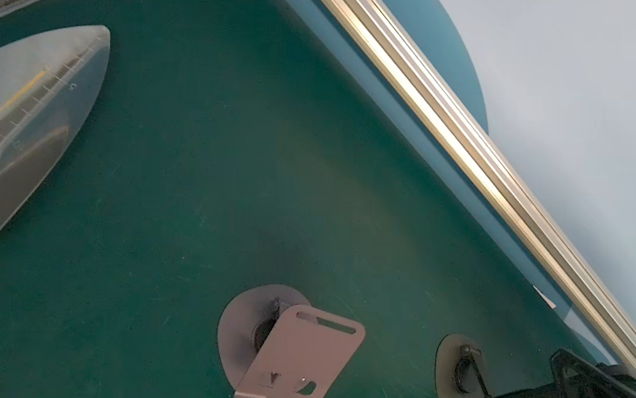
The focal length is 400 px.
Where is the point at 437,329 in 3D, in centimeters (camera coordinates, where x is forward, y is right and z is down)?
(39.6, 12.7, 12.8)

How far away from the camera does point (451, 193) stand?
0.481 metres

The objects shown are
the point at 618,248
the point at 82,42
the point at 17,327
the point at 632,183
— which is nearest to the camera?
the point at 17,327

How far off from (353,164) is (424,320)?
16.6 centimetres

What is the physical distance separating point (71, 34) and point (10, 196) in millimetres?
108

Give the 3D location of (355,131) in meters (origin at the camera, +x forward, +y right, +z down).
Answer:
(0.436, 0.043, -0.063)

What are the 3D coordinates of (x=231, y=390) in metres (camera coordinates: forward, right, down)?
(0.288, -0.060, 0.128)

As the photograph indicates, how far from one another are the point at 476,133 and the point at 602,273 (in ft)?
0.813

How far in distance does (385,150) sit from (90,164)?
27.0 centimetres

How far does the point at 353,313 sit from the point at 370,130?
19.2 centimetres

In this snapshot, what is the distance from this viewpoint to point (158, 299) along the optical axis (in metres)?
0.291

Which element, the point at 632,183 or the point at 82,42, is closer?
the point at 82,42

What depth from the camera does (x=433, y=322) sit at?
1.296 feet

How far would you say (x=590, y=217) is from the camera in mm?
412

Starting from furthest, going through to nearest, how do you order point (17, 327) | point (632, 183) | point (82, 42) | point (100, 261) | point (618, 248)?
point (618, 248), point (632, 183), point (82, 42), point (100, 261), point (17, 327)

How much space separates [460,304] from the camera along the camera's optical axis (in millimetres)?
423

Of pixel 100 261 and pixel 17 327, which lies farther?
pixel 100 261

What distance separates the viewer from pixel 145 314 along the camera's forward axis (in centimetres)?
28.3

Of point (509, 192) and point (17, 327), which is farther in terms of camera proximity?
point (509, 192)

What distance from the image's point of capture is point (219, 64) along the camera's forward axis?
38.5 centimetres

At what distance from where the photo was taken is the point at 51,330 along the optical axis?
259mm

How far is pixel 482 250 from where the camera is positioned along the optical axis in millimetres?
473

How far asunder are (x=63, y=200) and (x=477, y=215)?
16.27 inches
